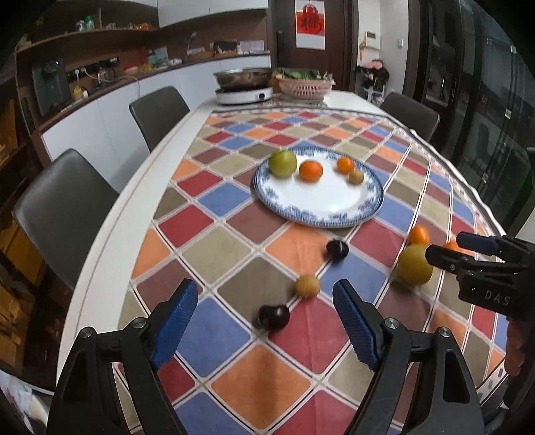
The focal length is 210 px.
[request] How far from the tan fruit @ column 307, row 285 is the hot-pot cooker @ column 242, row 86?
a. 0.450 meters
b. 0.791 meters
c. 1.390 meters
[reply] b.
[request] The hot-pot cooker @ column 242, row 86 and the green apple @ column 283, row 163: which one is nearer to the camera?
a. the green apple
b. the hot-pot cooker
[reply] a.
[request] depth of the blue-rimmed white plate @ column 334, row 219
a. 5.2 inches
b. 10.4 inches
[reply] b.
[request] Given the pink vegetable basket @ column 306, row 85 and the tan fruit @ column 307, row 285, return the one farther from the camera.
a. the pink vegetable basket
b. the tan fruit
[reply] a.
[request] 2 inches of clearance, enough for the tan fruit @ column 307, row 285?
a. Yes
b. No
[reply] a.
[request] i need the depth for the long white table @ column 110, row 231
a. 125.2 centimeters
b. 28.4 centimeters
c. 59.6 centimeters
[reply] b.
